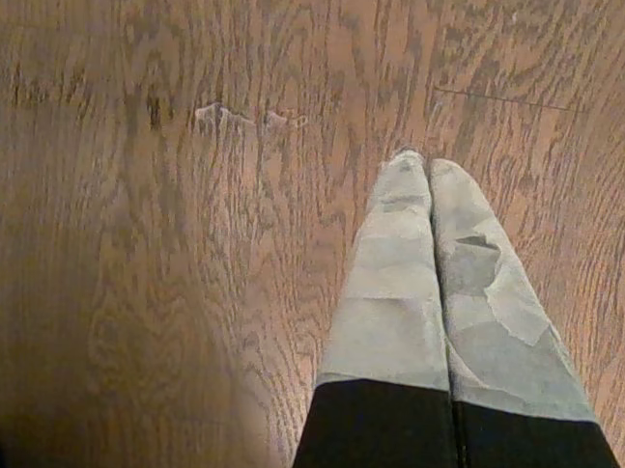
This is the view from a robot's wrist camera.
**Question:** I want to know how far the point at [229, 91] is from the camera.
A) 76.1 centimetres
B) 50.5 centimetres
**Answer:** B

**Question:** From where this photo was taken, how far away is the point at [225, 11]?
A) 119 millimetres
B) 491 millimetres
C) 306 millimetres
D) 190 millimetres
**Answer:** B

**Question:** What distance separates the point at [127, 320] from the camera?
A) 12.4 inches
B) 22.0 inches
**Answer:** B

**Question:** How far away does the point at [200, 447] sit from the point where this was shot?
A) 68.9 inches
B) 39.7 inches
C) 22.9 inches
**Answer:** C

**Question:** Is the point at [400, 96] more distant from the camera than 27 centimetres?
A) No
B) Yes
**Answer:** B

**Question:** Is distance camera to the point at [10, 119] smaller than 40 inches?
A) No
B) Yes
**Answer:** B

